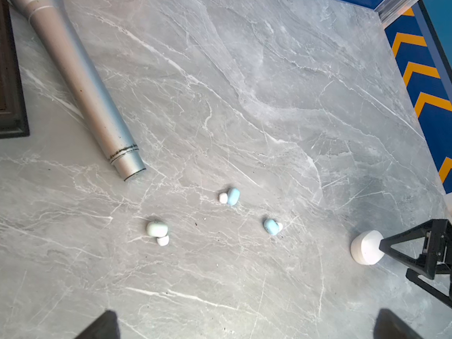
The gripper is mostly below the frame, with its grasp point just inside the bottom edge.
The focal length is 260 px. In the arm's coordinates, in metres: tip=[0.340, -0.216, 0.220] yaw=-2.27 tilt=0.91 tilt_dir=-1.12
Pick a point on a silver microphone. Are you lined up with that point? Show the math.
Silver microphone: at (73, 63)
Where the gripper would land if it went straight down: (148, 294)
Gap right in the picture ≈ -0.100 m
Gap up in the picture ≈ 0.201 m
Picture right, in the arm's axes = (cos(yaw), sin(yaw)) = (cos(-2.27), sin(-2.27)) = (-0.644, -0.765)
Picture up, in the arm's axes = (-sin(yaw), cos(yaw)) = (0.765, -0.644)
Move = gap right × picture right + gap up × picture up = -0.100 × (-0.644, -0.765) + 0.201 × (0.765, -0.644) = (0.218, -0.053) m
New position = tip + move = (0.340, -0.216) + (0.218, -0.053) = (0.558, -0.269) m
Length of the move = √(0.218² + (-0.053)²) = 0.224 m
Lined up (within 0.02 m)? 0.224 ≥ 0.02, so no
